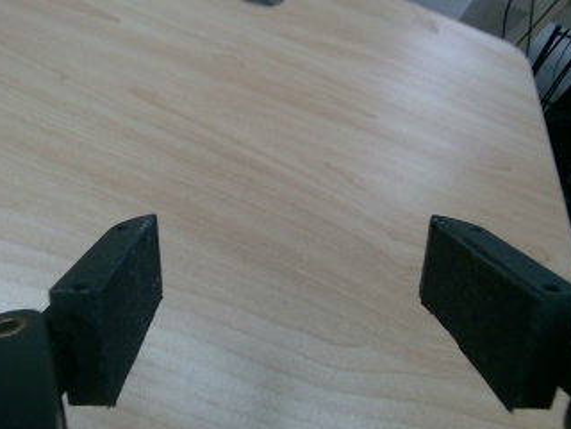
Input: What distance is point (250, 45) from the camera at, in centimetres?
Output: Judging by eye, point (250, 45) is 25.9 cm from the camera.
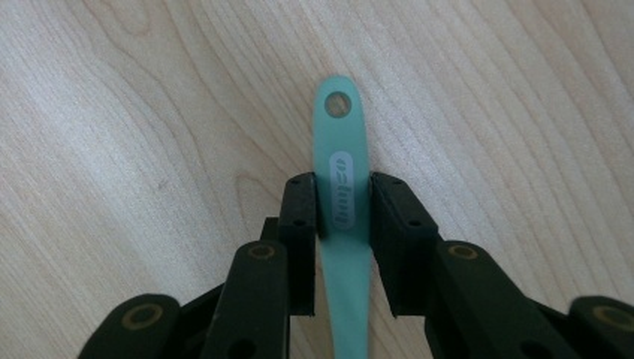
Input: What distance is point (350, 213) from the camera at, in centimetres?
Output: Judging by eye, point (350, 213) is 8.9 cm from the camera.
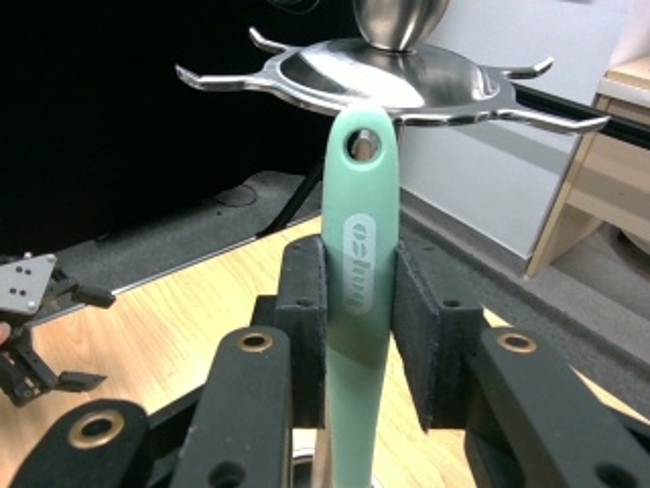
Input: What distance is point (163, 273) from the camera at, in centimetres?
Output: Judging by eye, point (163, 273) is 156.4 cm from the camera.
